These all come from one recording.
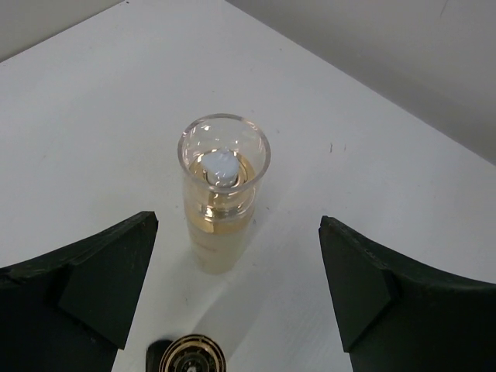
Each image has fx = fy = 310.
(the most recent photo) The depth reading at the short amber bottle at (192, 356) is 16.0 cm.
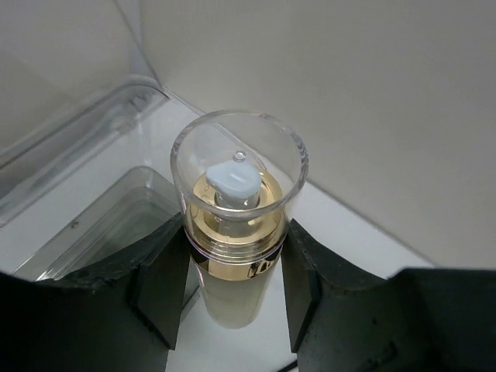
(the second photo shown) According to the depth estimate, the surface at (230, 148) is 11.7 cm from the camera.
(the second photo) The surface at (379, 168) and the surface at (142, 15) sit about 56.2 cm from each other.
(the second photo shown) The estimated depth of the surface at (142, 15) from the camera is 60.9 cm.
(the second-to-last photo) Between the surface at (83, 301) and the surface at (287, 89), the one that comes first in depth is the surface at (83, 301).
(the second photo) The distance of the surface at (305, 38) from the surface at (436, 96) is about 21.5 cm.
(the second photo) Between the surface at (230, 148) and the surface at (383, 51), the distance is 41.8 cm.
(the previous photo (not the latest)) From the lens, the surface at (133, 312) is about 12.7 cm away.
